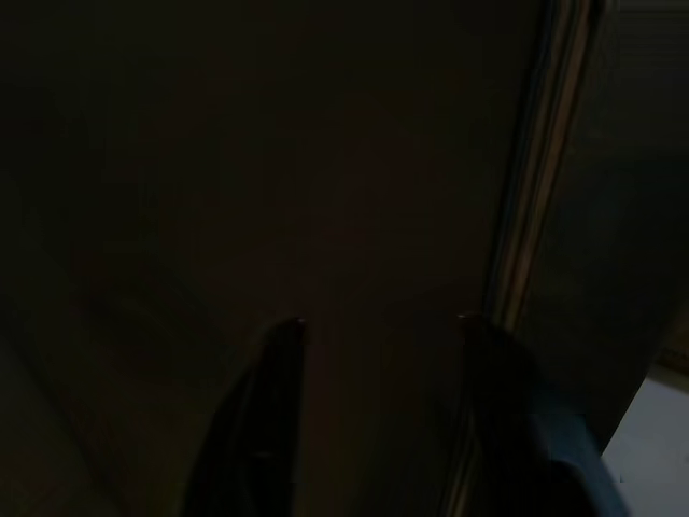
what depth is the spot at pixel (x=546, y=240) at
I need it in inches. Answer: About 4.4 inches.
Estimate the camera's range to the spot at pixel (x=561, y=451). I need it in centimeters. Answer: Depth: 7.0 centimeters.
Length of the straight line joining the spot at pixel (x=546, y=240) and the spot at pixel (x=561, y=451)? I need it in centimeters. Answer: I'd say 5.6 centimeters.
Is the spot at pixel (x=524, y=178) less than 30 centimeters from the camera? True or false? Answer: true
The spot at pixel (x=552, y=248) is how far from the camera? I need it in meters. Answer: The depth is 0.112 meters.
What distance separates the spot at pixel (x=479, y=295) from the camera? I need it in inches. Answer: Close to 4.9 inches.
